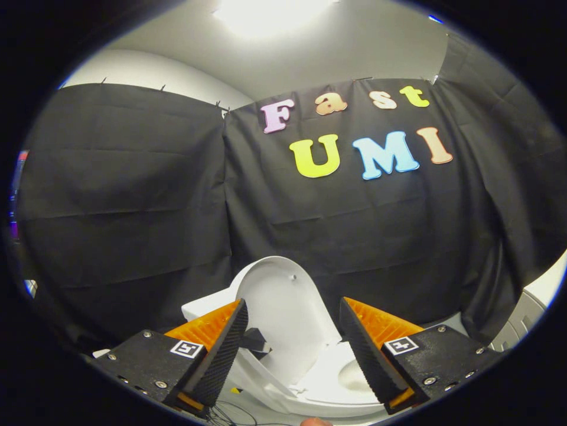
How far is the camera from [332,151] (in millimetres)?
1129

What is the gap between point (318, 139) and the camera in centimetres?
117.4

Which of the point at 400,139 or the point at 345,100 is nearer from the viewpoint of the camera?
the point at 400,139

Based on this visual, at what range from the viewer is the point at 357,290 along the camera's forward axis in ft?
3.133

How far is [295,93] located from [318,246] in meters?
1.405

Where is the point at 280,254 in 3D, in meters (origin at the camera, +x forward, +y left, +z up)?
(1.125, 0.021, -0.279)

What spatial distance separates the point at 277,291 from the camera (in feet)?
1.405

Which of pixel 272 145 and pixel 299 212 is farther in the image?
pixel 272 145

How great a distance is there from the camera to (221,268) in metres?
1.044

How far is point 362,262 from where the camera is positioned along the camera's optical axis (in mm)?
970

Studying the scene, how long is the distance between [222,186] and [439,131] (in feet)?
5.140

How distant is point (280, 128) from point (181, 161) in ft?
2.395

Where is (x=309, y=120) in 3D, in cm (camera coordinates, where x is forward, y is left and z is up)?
(122.9, -17.5, 76.0)

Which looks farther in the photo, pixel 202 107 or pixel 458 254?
pixel 202 107

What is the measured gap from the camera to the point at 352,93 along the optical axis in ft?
3.820

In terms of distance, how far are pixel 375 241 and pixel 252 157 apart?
1000mm

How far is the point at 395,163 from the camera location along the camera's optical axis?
980 mm

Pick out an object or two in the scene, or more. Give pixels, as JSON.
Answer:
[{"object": "white toilet", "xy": [326, 378]}, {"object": "bowl", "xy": [352, 373]}, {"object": "bright ceiling lamp", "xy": [267, 12]}]
